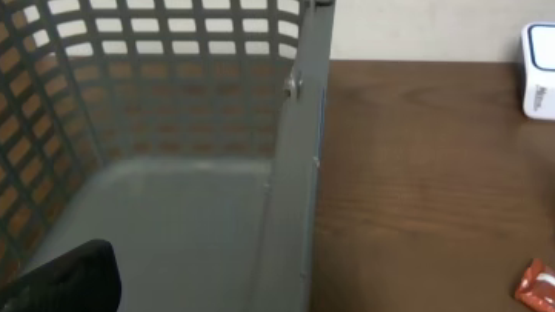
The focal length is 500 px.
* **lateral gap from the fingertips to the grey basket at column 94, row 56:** Left by 23.4 cm
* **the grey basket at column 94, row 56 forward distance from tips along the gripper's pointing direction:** 34.7 cm
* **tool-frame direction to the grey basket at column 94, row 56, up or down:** Down
